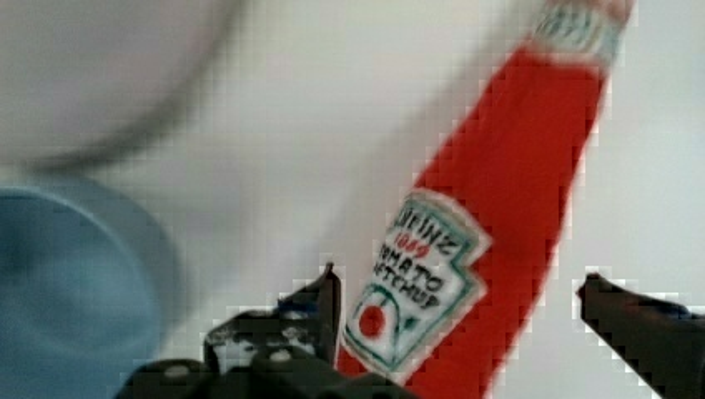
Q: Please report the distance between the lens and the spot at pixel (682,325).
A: Approx. 12.3 cm.
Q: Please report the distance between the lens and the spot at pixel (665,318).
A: Approx. 12.8 cm.
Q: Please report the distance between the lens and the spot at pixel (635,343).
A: Approx. 13.8 cm.
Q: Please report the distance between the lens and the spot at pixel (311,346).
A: Approx. 11.0 cm.
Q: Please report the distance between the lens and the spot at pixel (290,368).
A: Approx. 9.7 cm.
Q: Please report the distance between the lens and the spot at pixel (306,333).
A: Approx. 11.3 cm.
